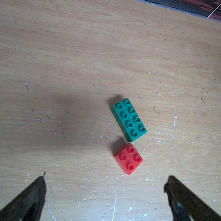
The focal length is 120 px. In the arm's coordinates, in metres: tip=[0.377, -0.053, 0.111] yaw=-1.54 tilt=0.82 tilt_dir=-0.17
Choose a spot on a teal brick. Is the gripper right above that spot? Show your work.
Teal brick: pixel (129, 119)
Going straight down, the gripper lands at: (88, 168)
Gap right in the picture ≈ 0.065 m
Gap up in the picture ≈ 0.072 m
Picture right, in the arm's axes = (cos(yaw), sin(yaw)) = (cos(-1.54), sin(-1.54)) = (0.031, -1.000)
Picture up, in the arm's axes = (-sin(yaw), cos(yaw)) = (1.000, 0.031)
Move = gap right × picture right + gap up × picture up = 0.065 × (0.031, -1.000) + 0.072 × (1.000, 0.031) = (0.074, -0.063) m
Target = tip + move = (0.377, -0.053) + (0.074, -0.063) = (0.451, -0.116) m
Distance to move = √(0.074² + (-0.063)²) = 0.097 m
Lined up (within 0.02 m)? 0.097 ≥ 0.02, so no
